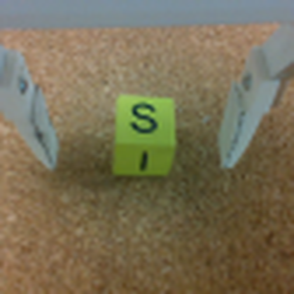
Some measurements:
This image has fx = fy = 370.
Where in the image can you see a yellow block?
column 145, row 134

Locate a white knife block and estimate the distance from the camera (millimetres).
I don't see any white knife block in this image.

